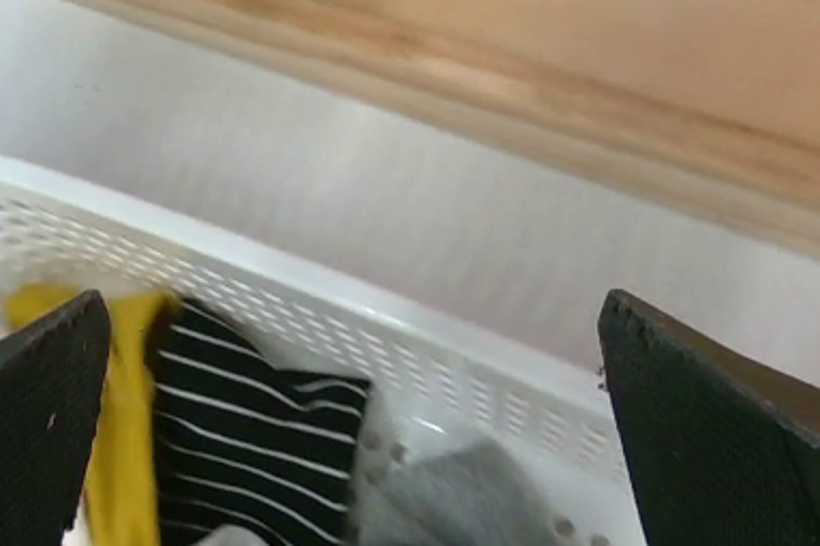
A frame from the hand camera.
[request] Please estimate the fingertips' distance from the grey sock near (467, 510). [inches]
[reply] 5.8
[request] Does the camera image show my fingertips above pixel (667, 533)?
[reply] yes
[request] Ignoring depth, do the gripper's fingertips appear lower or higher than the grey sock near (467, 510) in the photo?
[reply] higher
